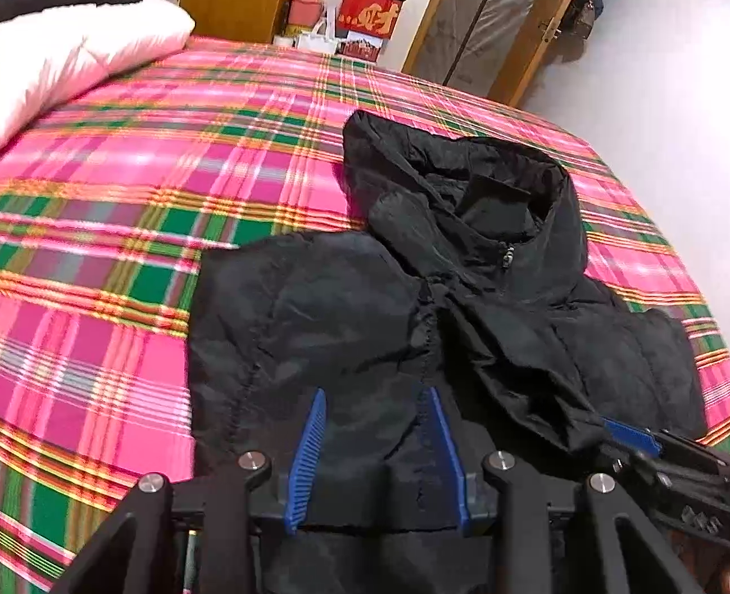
Query: Can you tell how much farther the camera is from the bed at (97, 255) than from the black jacket at (379, 323) in centimeters? Number only.
Result: 4.9
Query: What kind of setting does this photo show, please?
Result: An indoor room, likely a bedroom
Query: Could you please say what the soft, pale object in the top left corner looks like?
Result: A pillow or folded bedding
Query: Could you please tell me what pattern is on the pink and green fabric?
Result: A plaid pattern
Query: am i right that the spot at pixel (454, 456) is further from camera than the spot at pixel (457, 305)
Return a boolean.
Result: False
